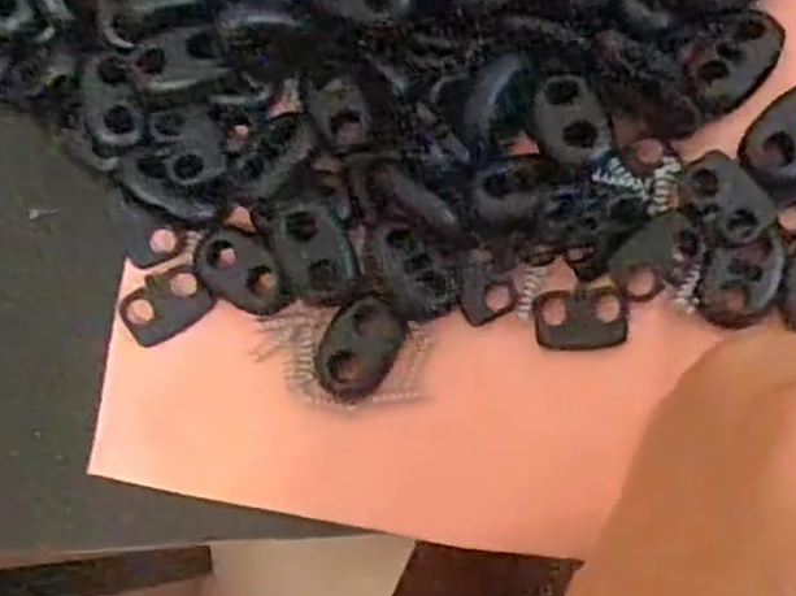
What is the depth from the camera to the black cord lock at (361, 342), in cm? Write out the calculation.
Opposite edges: (386, 301), (334, 398)
Actual span parallel to the image plane ≈ 2.2 cm
Span in the image = √((386 - 334)² + (398 - 301)²) = 110 px
Focal length ≈ 980 px
Distance from the camera = focal length × actual span / span in the image = 980 × 2.2 / 110 = 19.6 cm
